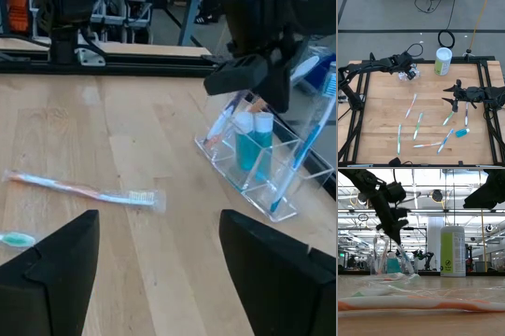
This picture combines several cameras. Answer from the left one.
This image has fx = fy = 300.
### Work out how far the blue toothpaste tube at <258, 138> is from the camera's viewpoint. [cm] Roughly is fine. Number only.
41

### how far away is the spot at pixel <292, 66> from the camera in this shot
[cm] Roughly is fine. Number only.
34

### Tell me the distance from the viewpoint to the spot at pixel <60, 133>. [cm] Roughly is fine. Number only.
45

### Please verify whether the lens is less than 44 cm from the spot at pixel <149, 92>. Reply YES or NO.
NO

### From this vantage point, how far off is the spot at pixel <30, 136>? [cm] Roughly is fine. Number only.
43

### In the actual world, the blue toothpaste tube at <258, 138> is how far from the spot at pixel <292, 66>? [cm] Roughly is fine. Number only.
10

